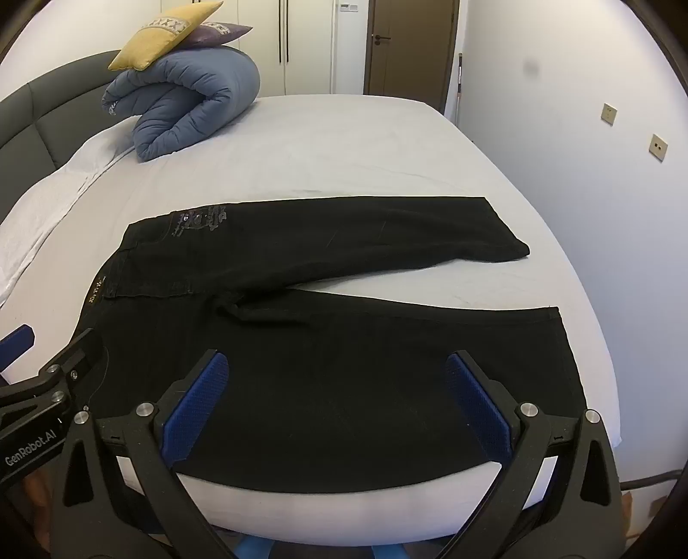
Operator: In terms of depth, which comes first from the camera: the surface at x=539, y=306 or the surface at x=183, y=150?
Robot: the surface at x=539, y=306
Operator: What's the camera depth reading for the surface at x=470, y=204? A rough figure will do.
Robot: around 532 millimetres
Operator: Is the surface at x=408, y=264 more remote from the camera than the surface at x=170, y=86? Write 1 for yes and 0 for no.
Robot: 0
Operator: Depth reading at the surface at x=397, y=124? A rough figure will do.
Robot: around 918 millimetres
Operator: Depth reading at the surface at x=180, y=244? A rough figure will do.
Robot: around 420 millimetres
